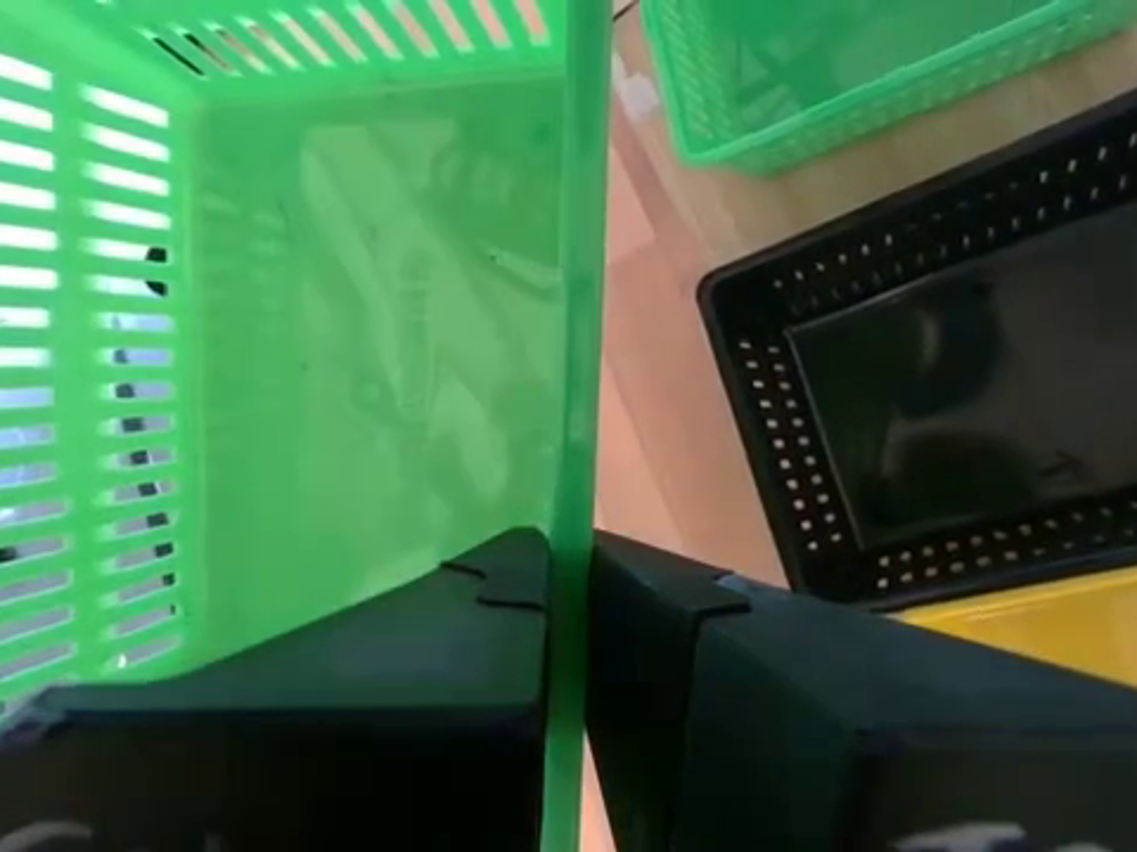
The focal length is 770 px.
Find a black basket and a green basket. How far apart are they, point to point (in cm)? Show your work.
Black basket: pixel (1121, 185), depth: about 22.4 cm
Green basket: pixel (242, 204), depth: about 16.5 cm
Offset in the image plane: about 24.1 cm
Depth offset = 22.4 - 16.5 = 5.9 cm
Straight-line distance = sqrt(offset in the image plane^2 + depth offset^2) = sqrt(24.1^2 + 5.9^2) = 24.8 cm
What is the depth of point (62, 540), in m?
0.147
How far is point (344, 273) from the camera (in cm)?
16.0
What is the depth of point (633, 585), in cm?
7.5
